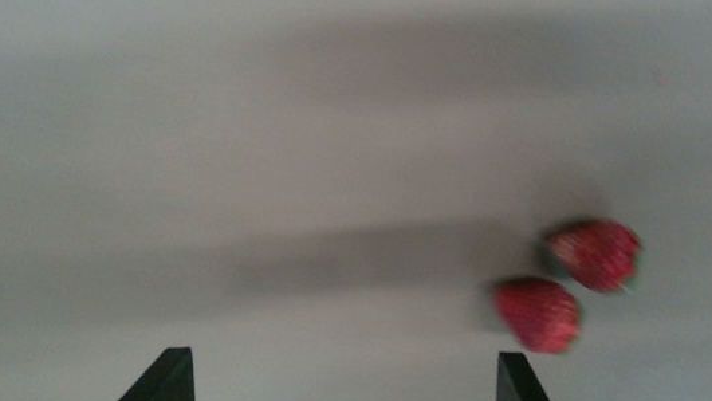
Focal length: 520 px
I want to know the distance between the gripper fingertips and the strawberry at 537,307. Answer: 9.8cm
